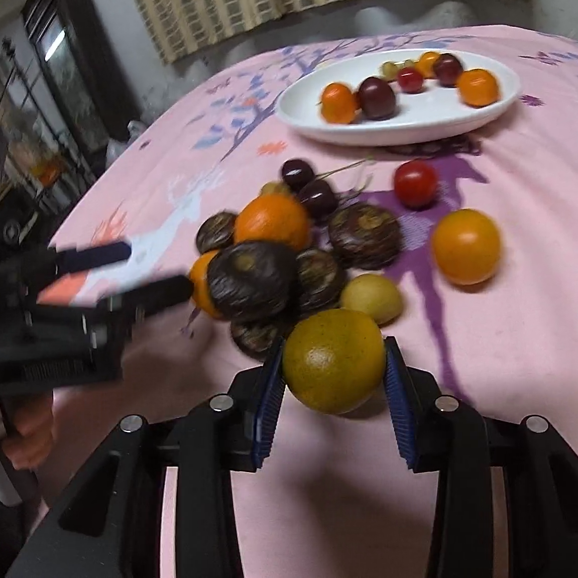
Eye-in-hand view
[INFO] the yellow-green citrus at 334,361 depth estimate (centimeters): 10.0
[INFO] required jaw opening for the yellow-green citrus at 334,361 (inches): 1.5
